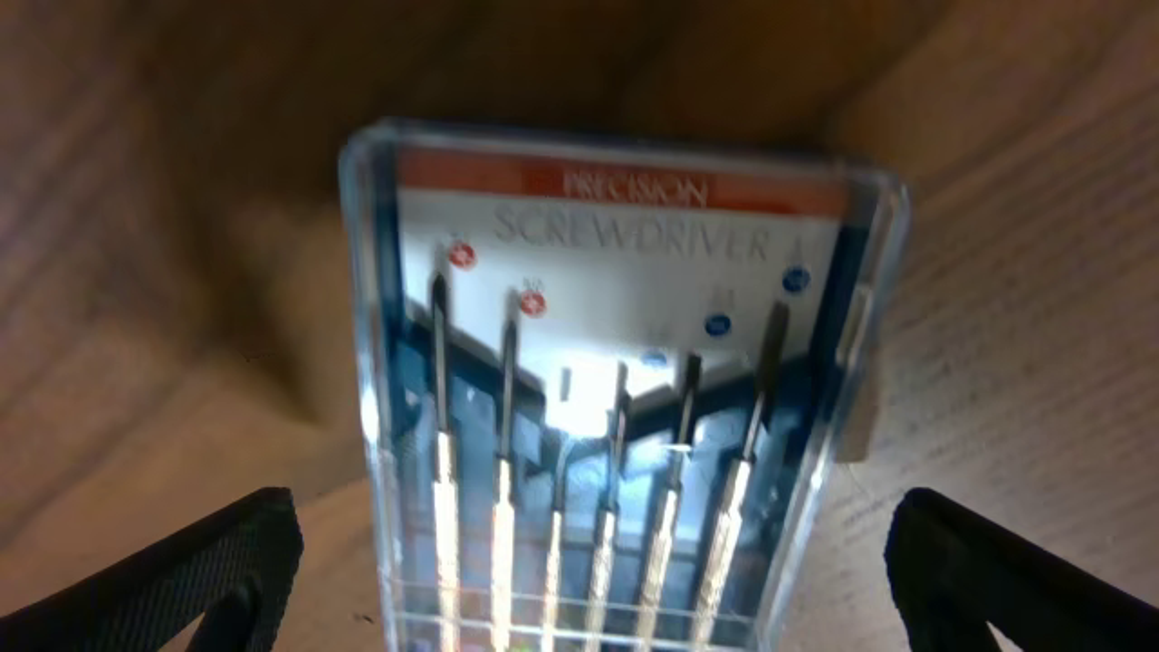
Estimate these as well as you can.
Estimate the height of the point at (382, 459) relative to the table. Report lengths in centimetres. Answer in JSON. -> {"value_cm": 0.0}
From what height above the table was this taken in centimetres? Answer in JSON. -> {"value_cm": 8.9}
